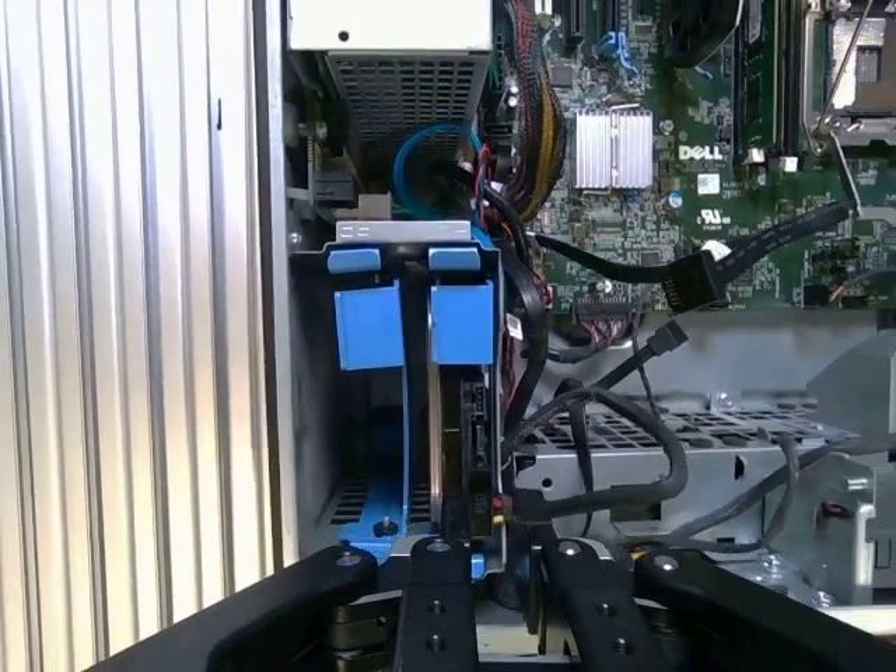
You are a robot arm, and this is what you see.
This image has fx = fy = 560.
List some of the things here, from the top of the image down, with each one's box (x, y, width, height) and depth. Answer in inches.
1. green motherboard: [535, 0, 361, 309], 12.6 in
2. black RAM slot: [777, 0, 27, 155], 12.0 in
3. silver heat sink: [574, 109, 80, 81], 12.2 in
4. blue cable: [392, 122, 91, 98], 9.6 in
5. black cable: [483, 185, 48, 81], 9.4 in
6. black cable: [503, 252, 44, 182], 8.7 in
7. black cable connector: [596, 319, 91, 70], 11.6 in
8. black cable: [547, 342, 59, 22], 12.4 in
9. black cable: [596, 347, 58, 42], 11.9 in
10. black cable: [554, 378, 40, 160], 9.9 in
11. black cable: [662, 434, 137, 120], 8.2 in

